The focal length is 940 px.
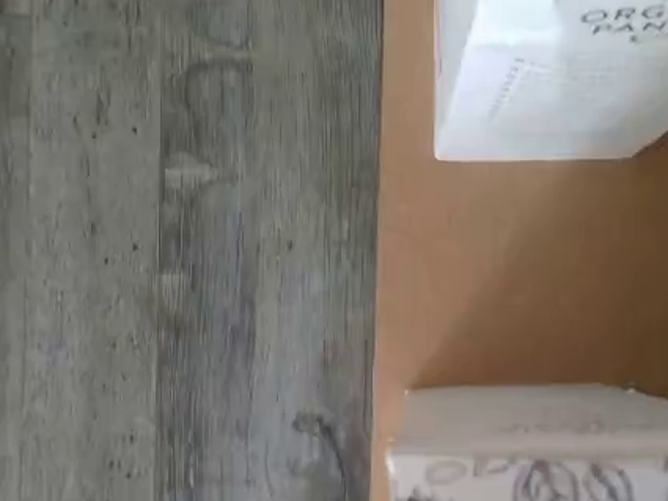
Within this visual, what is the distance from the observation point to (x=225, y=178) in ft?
1.307

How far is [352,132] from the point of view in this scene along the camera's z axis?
39.8 cm

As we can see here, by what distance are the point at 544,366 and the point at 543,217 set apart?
50 mm

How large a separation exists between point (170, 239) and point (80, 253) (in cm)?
3.7

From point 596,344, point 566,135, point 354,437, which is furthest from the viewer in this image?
point 354,437

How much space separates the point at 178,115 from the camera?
0.401 meters

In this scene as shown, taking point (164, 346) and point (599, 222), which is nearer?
point (599, 222)

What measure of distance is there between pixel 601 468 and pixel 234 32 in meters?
0.310

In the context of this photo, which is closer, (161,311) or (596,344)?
(596,344)

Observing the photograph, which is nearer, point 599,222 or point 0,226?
point 599,222

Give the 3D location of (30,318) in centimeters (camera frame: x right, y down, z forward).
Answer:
(-12.6, 2.8, 39.7)

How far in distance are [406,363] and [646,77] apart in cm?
14.8

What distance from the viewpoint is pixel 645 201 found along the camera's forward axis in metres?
0.316

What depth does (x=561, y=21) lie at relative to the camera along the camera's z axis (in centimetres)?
15.9

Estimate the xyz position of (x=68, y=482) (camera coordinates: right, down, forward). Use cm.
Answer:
(-10.9, 9.6, 39.1)

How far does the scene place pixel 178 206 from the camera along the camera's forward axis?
1.306ft

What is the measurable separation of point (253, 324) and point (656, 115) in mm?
201

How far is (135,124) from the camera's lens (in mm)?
401

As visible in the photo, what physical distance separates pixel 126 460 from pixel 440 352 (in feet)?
0.496

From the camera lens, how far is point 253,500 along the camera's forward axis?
1.272ft

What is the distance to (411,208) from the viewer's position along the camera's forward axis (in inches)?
12.72

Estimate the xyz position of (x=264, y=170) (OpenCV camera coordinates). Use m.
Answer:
(-0.029, -0.033, 0.398)

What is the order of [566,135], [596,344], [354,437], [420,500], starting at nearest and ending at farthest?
[420,500]
[566,135]
[596,344]
[354,437]
